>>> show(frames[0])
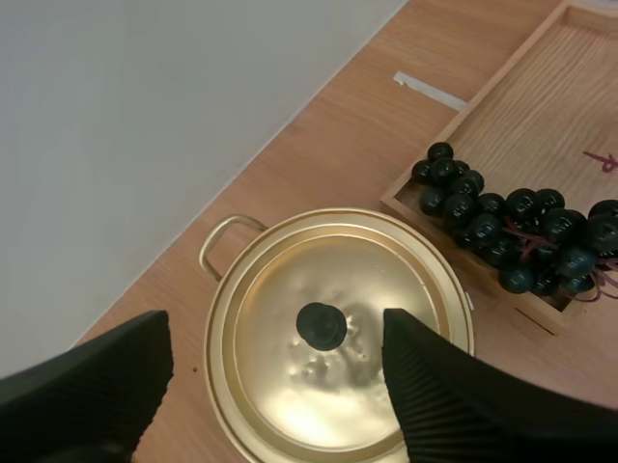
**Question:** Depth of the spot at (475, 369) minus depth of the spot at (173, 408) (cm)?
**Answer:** -24.6 cm.

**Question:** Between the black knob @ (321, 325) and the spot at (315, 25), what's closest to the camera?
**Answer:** The black knob @ (321, 325).

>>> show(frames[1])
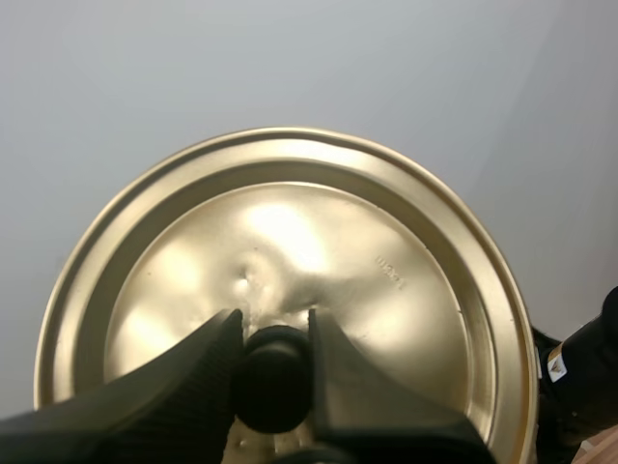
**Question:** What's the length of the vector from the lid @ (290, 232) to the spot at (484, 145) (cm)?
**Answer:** 41.9 cm.

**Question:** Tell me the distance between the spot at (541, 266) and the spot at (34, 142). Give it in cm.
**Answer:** 65.3 cm.

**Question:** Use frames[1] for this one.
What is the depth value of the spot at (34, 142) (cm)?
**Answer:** 31.6 cm.

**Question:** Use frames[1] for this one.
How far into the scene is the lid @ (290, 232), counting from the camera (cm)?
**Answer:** 14.3 cm.

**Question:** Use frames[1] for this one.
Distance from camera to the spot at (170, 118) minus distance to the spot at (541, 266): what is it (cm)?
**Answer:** -22.7 cm.

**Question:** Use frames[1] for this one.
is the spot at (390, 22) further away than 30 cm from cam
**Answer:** Yep.

